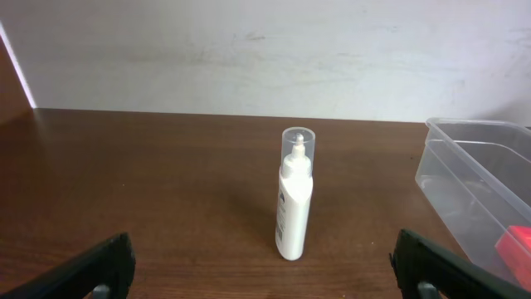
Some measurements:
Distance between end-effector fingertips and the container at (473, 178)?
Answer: approx. 299mm
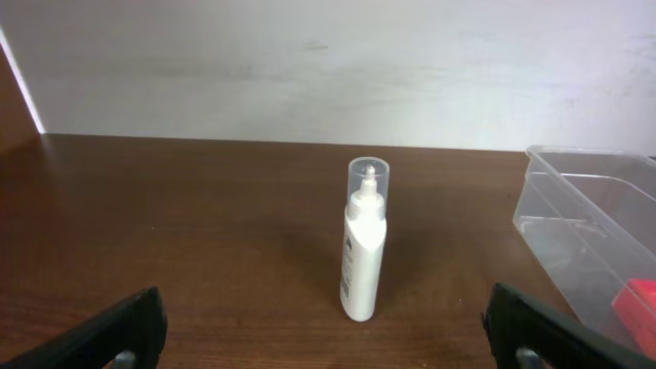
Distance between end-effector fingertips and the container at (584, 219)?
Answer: approx. 298mm
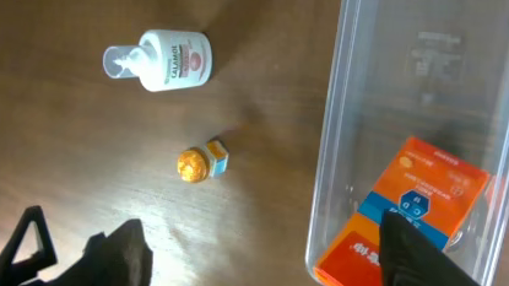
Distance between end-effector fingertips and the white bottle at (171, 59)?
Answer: approx. 331mm
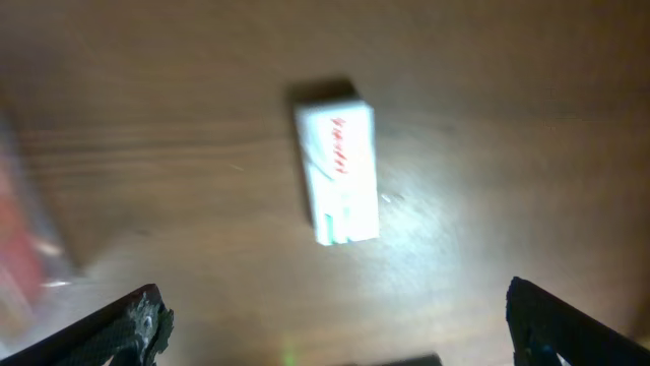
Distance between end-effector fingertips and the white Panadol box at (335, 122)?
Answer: approx. 169mm
